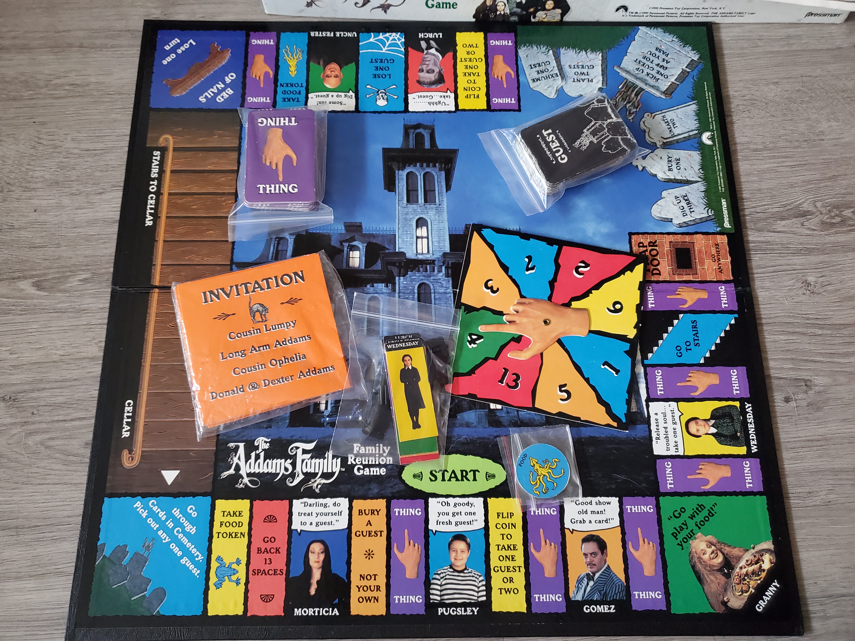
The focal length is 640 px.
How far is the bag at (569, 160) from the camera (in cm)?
48.0
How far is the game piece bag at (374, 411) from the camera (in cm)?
43.4
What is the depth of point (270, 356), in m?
0.440
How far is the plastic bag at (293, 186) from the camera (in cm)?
47.3
